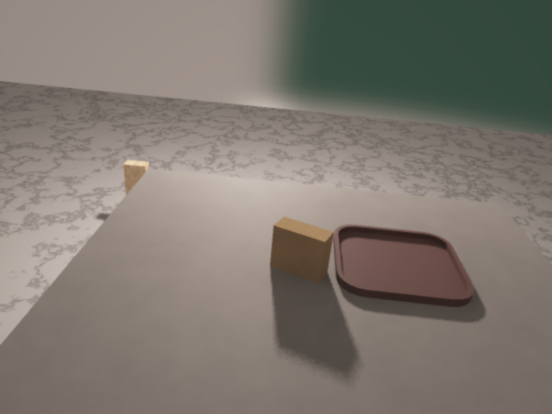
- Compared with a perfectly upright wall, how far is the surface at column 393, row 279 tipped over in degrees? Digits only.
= 90
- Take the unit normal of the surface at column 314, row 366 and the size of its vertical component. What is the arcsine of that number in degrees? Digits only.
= 90
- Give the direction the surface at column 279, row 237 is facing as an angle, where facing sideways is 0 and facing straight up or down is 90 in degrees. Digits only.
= 0
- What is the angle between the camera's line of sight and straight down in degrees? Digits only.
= 64
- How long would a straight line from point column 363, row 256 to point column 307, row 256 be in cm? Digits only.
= 13
